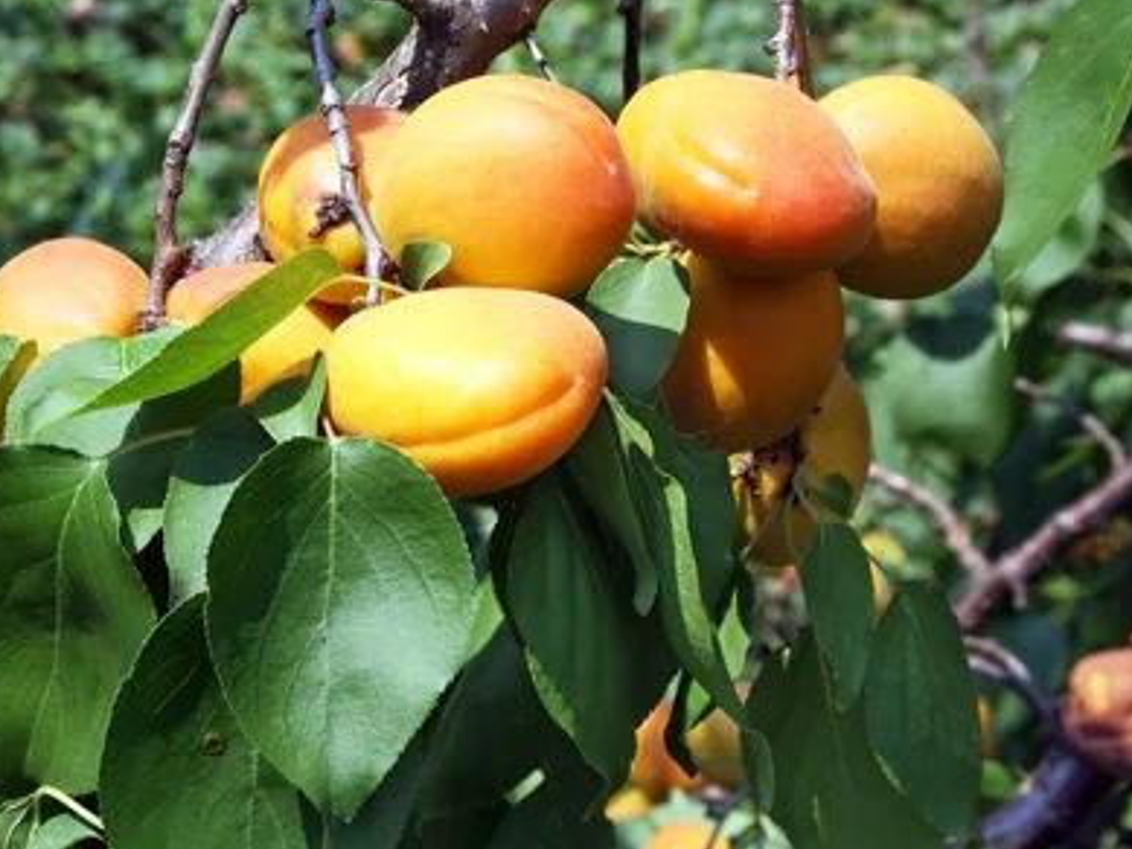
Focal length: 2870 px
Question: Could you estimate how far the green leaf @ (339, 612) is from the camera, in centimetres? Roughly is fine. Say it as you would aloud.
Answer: Fifty centimetres.

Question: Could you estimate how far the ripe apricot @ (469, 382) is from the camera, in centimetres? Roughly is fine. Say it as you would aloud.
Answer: Fifty centimetres.

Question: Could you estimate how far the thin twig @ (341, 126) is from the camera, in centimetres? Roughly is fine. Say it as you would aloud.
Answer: Fifty-five centimetres.

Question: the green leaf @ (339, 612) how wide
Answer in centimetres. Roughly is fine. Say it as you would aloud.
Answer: Five centimetres.

